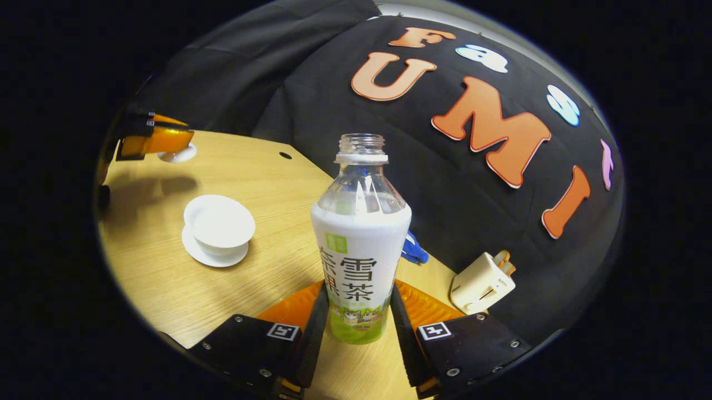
1. Answer this for the image: the surface at 468,128 closer to the camera than the surface at 334,169? True or false?
True.
2. Please identify which of the surface at 431,191 and the surface at 414,331 is nearest the camera.
The surface at 414,331.
3. What's the depth to the surface at 498,192?
0.397 m.
4. What's the 3D distance the surface at 431,191 to the surface at 498,192?
0.211 m.
5. Under 0.3 m from the camera, the surface at 446,231? True or false?
False.
6. Along the viewing direction, how far away is the surface at 416,250?
0.464 m.
7. The surface at 416,250 from the surface at 446,231, distance?
0.126 m.
